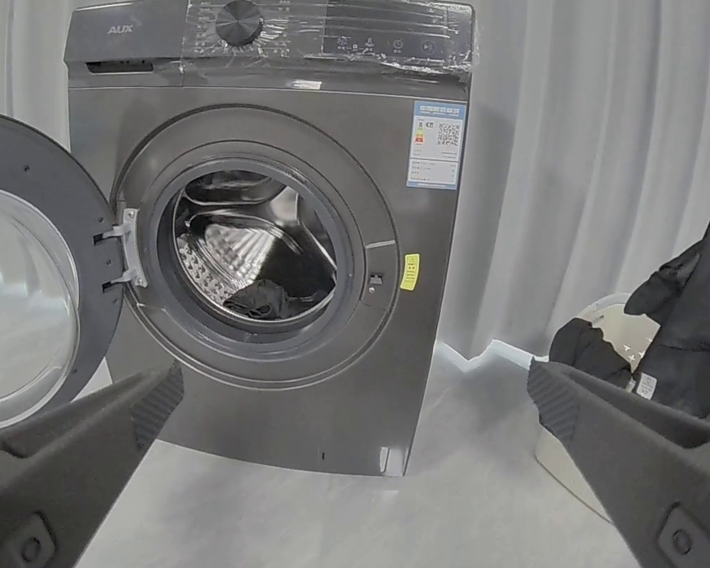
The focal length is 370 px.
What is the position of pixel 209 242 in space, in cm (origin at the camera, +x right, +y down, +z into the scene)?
(-34.7, -8.9, 84.2)

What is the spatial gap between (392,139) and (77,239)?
1.484ft

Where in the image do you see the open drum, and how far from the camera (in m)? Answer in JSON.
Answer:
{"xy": [256, 263], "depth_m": 0.854}

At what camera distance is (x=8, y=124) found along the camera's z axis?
307 mm

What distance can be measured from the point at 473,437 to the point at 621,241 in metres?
0.656

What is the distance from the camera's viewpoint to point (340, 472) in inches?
29.12

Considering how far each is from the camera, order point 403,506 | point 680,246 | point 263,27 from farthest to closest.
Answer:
point 680,246 → point 403,506 → point 263,27

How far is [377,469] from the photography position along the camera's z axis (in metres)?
0.732

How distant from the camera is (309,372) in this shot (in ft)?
2.019

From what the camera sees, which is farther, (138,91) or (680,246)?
(680,246)

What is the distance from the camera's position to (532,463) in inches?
30.52

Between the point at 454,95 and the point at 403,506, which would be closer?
the point at 454,95

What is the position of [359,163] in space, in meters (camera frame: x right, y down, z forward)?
(0.006, -0.152, 0.452)

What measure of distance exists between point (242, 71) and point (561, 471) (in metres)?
0.941

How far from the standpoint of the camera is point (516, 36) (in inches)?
26.51

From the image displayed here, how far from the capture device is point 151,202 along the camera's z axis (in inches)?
19.52

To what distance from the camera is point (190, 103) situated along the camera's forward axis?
418 mm

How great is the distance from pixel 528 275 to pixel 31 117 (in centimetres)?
155.4
